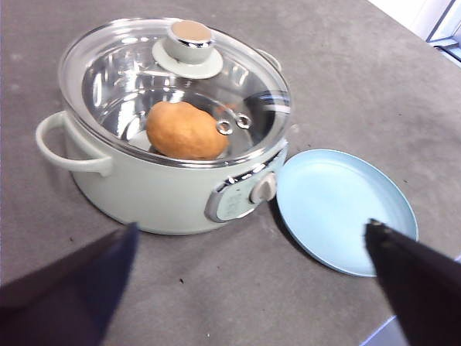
up or down in the image to move the gripper toward the lid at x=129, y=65? Answer: Up
Which side of the frame should the brownish potato be slid toward to align with the gripper? Answer: Right
Is the lid to the left or right of the gripper in the image? Answer: Left
